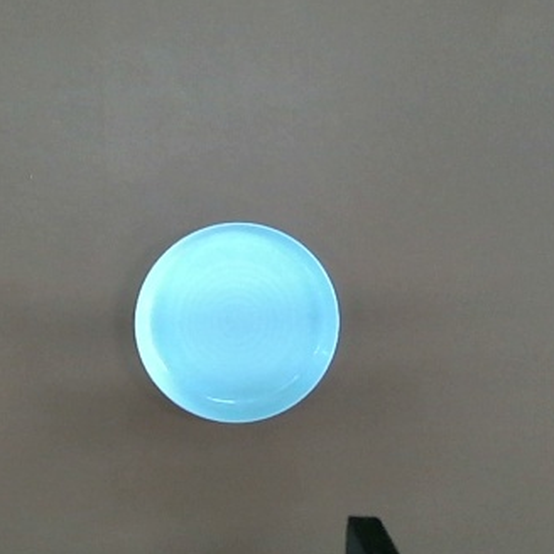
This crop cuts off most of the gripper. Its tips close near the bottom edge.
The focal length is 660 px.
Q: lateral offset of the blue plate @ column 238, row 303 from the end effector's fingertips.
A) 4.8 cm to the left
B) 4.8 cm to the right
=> B
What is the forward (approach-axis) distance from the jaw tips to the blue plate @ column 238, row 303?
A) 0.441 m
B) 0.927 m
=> A
